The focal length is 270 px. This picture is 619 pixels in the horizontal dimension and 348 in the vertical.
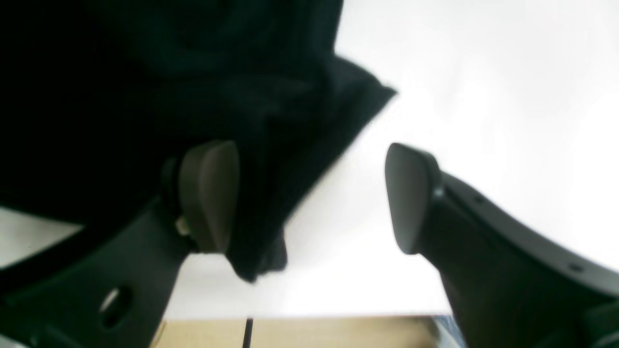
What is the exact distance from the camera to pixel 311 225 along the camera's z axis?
0.169m

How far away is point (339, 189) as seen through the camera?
168mm
